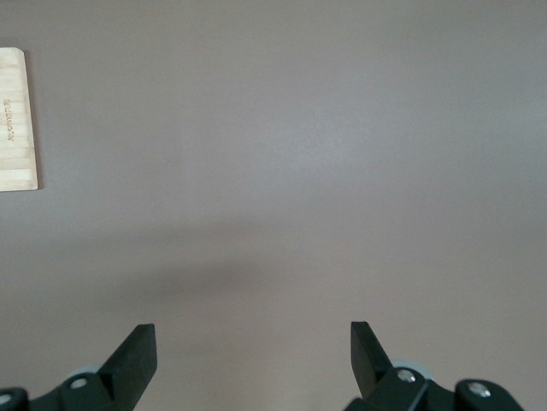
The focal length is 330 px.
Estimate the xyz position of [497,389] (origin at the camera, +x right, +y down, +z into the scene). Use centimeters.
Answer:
(6.3, 5.2, 9.3)

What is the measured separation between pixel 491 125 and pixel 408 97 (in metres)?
0.164

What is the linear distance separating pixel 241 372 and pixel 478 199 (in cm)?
54.6

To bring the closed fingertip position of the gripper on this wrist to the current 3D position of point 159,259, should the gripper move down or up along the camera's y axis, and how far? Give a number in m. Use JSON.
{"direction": "down", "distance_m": 0.035}

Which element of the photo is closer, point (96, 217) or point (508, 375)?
point (96, 217)

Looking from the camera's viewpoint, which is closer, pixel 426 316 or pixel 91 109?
pixel 91 109

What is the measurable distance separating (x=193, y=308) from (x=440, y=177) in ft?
1.683

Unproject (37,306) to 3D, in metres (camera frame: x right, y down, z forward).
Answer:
(-0.437, 0.181, 0.599)

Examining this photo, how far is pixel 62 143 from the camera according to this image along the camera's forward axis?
1.893ft

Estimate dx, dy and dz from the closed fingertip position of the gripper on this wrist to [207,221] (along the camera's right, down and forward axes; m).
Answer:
(-0.112, -0.034, 0.432)

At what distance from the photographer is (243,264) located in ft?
1.982

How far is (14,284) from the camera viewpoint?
595 mm

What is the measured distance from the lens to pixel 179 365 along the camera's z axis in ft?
2.022

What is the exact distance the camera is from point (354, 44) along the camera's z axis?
57.8 cm

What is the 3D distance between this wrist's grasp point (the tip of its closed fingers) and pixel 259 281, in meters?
0.451

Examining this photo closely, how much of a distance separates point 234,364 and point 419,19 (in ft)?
2.327

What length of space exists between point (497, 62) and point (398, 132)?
216 millimetres

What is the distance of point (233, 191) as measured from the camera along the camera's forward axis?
59.3 cm

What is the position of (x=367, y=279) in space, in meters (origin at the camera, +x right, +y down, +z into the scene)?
(0.170, 0.135, 0.614)

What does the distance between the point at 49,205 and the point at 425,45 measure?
727 millimetres

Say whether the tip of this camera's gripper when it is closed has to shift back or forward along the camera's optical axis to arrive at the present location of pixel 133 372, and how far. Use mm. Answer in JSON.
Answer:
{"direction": "back", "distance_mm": 37}

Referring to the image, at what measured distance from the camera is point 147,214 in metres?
0.592

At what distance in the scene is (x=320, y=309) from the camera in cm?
61.6

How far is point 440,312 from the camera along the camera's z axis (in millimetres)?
623

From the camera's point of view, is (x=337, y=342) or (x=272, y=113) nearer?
(x=272, y=113)
